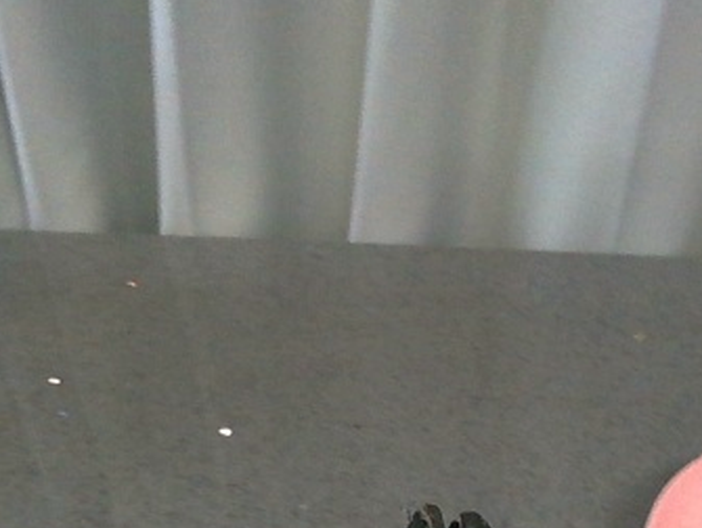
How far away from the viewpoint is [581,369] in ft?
1.709

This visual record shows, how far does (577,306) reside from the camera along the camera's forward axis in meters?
0.593

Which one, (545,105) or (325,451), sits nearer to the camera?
(325,451)

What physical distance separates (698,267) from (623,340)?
0.142 metres

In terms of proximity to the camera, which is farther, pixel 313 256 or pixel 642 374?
pixel 313 256

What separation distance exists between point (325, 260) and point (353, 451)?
238mm

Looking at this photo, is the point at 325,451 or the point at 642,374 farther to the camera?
the point at 642,374

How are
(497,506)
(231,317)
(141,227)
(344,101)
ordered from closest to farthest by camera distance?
(497,506)
(231,317)
(344,101)
(141,227)

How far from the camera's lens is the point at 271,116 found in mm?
637

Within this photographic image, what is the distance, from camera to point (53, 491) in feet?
1.400

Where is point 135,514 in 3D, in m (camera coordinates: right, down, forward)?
(-0.108, 0.125, 0.409)

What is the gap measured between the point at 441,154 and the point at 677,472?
0.989 feet

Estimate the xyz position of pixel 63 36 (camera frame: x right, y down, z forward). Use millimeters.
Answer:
(-205, -161, 622)

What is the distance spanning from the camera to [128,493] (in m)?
0.424

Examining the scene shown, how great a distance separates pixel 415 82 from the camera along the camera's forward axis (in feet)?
1.981

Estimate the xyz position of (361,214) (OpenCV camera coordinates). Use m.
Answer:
(0.008, -0.037, 0.661)

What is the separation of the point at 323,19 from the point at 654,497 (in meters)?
0.389

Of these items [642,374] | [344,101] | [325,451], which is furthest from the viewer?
[344,101]

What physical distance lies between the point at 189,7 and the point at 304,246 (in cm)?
20.2

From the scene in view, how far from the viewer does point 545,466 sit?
1.437 ft

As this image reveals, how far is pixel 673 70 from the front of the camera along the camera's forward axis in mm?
591

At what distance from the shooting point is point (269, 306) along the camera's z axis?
0.598 m

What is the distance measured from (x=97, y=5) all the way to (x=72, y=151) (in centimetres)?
11.5
